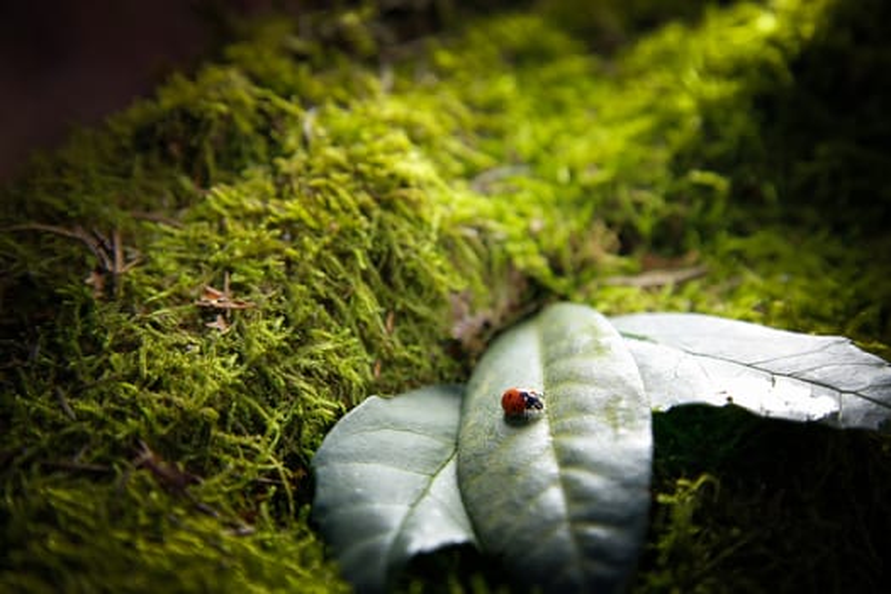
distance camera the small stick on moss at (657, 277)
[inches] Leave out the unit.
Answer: 6
